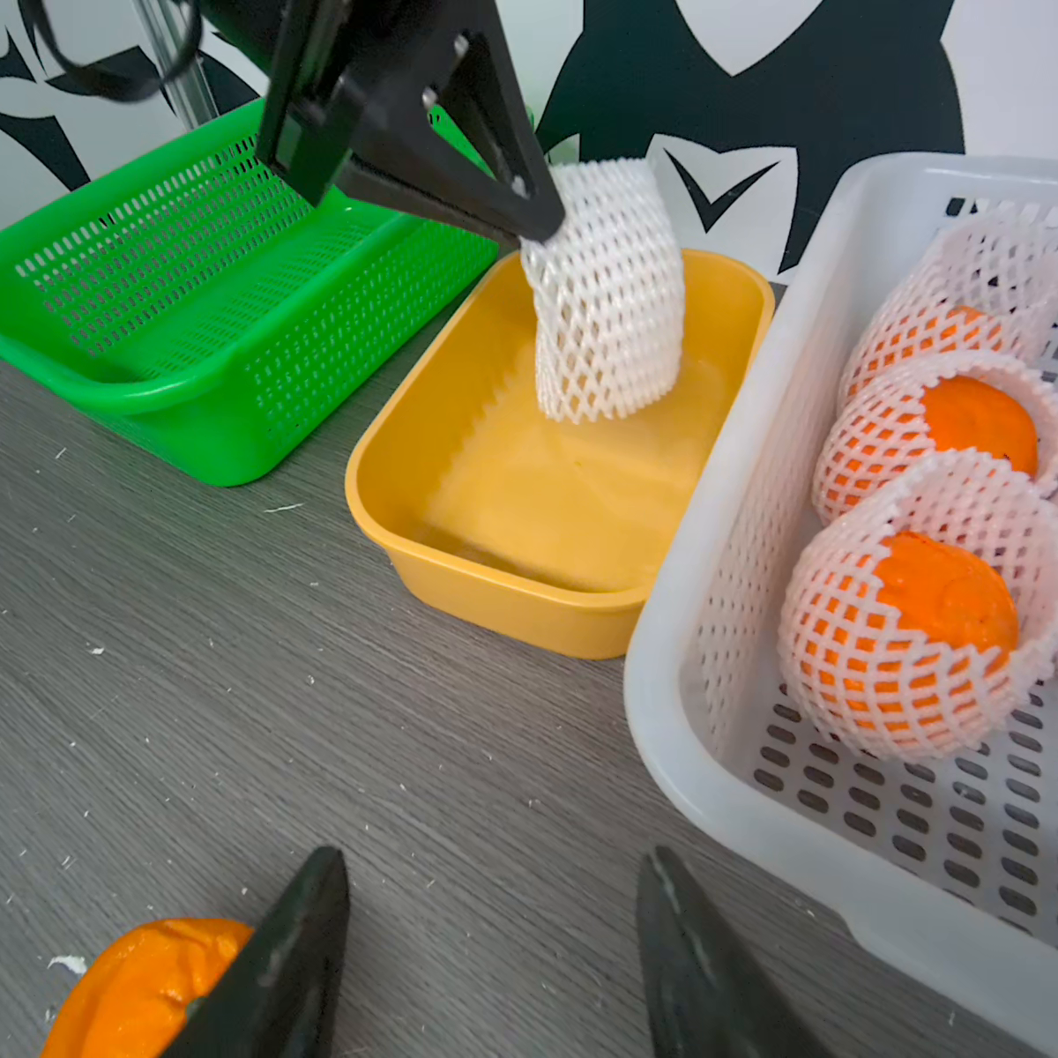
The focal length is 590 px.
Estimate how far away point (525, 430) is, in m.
0.362
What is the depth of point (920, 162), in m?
0.294
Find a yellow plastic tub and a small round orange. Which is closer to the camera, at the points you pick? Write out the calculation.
Yellow plastic tub: pixel (517, 512), depth ~ 32.2 cm
Small round orange: pixel (976, 416), depth ~ 22.6 cm
Depths: 22.6 < 32.2
Answer: small round orange
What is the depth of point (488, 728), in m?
0.255
